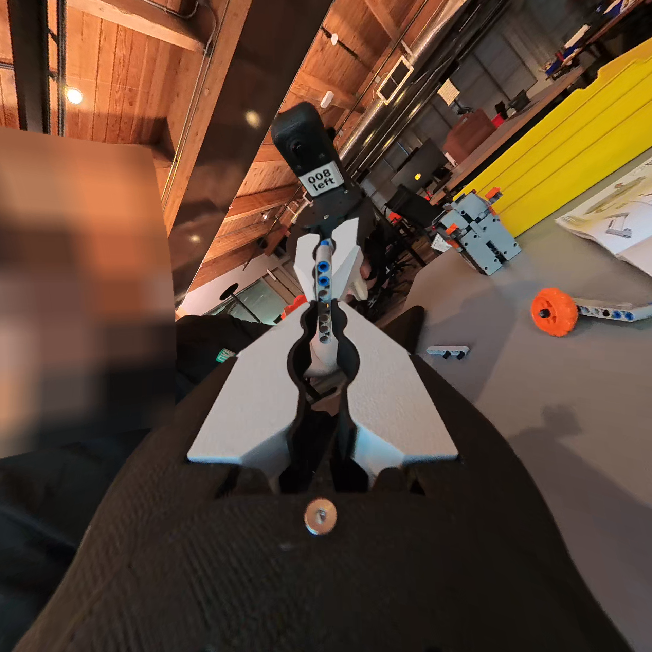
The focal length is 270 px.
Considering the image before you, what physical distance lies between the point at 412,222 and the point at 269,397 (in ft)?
7.963

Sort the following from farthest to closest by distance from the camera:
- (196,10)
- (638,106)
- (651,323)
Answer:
(196,10) > (638,106) > (651,323)

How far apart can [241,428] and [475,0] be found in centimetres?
792.1

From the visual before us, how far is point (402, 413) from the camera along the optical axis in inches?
2.93

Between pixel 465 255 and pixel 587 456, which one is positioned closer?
pixel 587 456

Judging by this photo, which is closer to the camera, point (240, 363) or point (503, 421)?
point (240, 363)

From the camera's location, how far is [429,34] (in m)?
4.872

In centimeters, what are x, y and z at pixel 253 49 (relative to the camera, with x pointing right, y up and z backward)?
(-66.2, 251.1, -248.7)

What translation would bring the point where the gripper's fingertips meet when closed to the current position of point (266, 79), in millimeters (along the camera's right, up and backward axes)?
(-559, 2317, -2434)

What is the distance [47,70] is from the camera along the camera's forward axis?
5.586 feet

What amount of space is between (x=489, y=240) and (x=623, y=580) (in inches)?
15.53

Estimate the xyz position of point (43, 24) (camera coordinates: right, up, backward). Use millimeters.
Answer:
(-1592, 1699, -1541)

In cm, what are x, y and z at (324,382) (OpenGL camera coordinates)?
(-0.4, -10.9, -52.3)

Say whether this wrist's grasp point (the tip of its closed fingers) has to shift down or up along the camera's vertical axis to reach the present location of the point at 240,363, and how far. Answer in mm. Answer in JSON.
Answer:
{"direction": "down", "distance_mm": 26}

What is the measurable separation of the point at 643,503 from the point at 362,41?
6790 mm

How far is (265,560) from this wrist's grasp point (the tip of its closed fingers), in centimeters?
12.0

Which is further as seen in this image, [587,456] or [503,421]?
[503,421]

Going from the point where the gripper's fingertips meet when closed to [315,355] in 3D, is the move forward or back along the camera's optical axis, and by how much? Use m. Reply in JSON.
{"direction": "forward", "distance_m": 0.230}

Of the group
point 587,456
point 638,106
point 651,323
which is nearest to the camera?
point 587,456

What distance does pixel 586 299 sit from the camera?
22.5cm

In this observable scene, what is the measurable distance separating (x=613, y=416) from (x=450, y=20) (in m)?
7.302

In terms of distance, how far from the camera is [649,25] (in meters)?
2.757

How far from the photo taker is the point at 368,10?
419.1 centimetres

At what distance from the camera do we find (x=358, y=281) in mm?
248

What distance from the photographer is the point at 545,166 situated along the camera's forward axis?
392 millimetres

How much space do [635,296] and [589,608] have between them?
254mm

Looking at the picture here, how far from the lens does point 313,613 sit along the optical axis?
0.130ft
